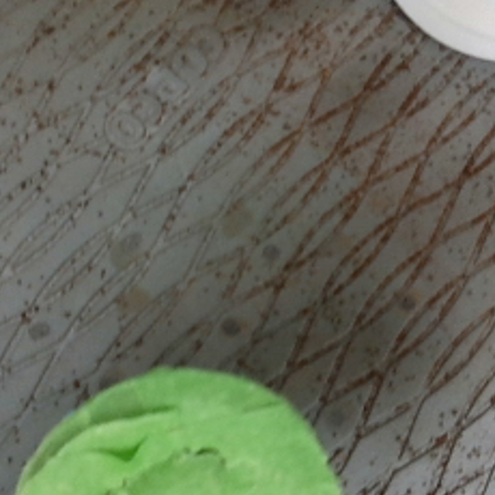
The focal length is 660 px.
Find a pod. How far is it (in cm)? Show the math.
Location: (179, 435)
Opposite edges: (46, 434), (315, 434)
Span in the image = 315 - 46 = 269 px
Actual span: about 4.1 cm
Depth = focal length * actual span / span in the image = 660 * 4.1 / 269 = 10.1 cm
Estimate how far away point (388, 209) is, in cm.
14.9
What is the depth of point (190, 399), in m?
0.103
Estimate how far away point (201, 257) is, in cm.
14.6
